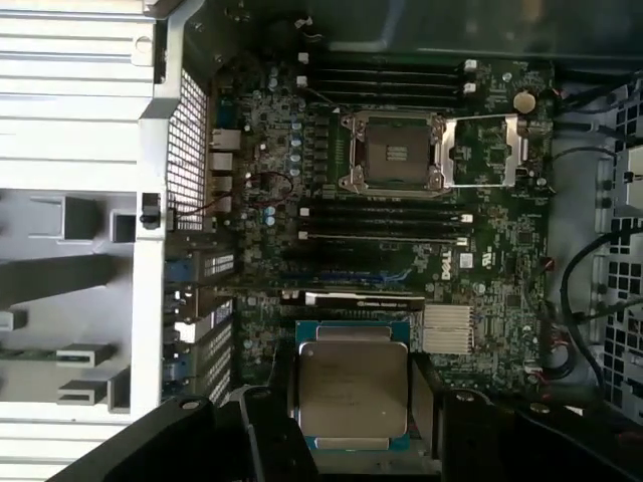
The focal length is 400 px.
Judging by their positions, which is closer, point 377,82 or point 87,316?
point 377,82

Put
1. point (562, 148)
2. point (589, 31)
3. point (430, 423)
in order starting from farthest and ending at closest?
point (562, 148) > point (589, 31) > point (430, 423)

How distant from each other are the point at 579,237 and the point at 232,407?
0.384 meters

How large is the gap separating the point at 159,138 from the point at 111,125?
0.219 m

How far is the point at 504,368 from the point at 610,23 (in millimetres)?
295

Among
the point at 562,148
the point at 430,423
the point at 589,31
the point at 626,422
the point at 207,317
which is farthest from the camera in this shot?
the point at 562,148

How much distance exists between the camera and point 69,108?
1.264ft

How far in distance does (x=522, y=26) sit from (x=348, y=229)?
0.214 m

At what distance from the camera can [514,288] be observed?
36.6 centimetres

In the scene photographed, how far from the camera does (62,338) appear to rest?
384mm

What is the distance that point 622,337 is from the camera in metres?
0.351

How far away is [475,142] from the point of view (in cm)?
36.2

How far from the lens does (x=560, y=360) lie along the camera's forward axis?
1.209 feet

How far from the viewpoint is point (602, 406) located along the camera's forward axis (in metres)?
0.362

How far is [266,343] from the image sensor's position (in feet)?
1.198

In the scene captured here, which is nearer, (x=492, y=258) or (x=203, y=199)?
(x=203, y=199)

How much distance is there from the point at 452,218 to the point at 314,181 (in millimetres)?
128

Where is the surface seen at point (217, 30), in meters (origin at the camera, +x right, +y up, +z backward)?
(-0.072, 0.147, -0.269)

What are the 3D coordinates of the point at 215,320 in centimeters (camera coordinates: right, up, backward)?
(-8.1, -5.7, -30.2)

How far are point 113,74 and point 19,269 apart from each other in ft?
0.716

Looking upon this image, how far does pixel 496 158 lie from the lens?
1.189 feet

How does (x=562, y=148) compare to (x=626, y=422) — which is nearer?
(x=626, y=422)

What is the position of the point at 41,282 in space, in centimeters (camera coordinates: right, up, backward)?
(-20.5, -2.7, -28.8)
